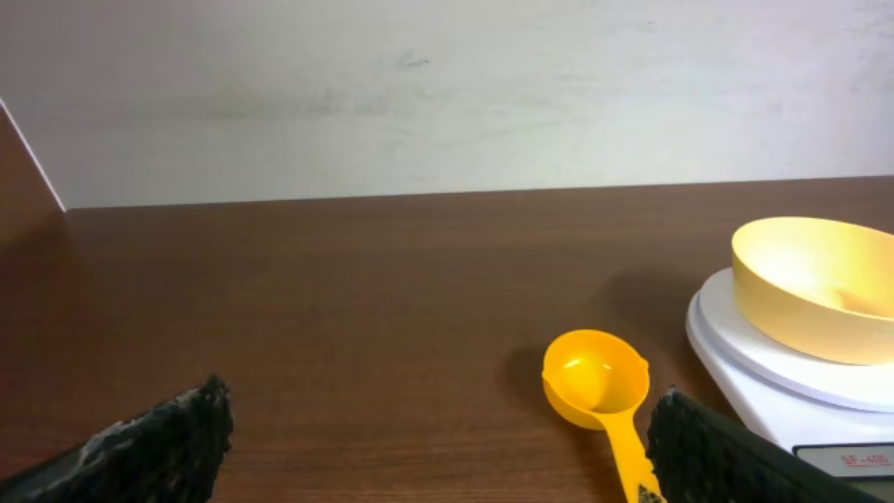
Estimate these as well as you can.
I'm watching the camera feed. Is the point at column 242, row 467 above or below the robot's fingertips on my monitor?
below

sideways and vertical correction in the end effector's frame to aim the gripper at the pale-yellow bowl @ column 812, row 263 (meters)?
0.272 to the right and 0.083 down

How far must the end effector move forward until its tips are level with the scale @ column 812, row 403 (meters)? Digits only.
0.129

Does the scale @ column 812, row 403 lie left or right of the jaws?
right

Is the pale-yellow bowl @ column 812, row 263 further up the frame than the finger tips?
yes

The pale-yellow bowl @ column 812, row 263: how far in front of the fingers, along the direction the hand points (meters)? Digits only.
0.227

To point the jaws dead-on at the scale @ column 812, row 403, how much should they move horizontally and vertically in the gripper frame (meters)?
0.217 to the right and 0.125 down

